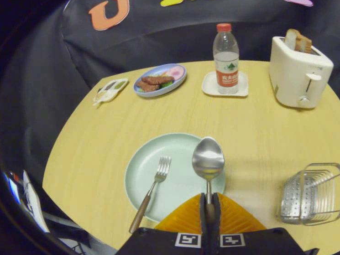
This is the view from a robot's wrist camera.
Find the distance between the pale green plate at column 178, row 192 and the small packet at column 110, row 90. Use centimeters. Just the number.

57

Is it the spot at column 185, row 232 or the wooden table at column 258, row 132 that's closer to the camera?

spot at column 185, row 232

What's the distance from my viewpoint to the small packet at column 110, row 90? Use centimeters. Just the number.

62

From the camera's viewpoint, is the metal spoon at column 208, row 160 closer in than the pale green plate at column 178, row 192? Write 1 for yes and 0 for no.

1

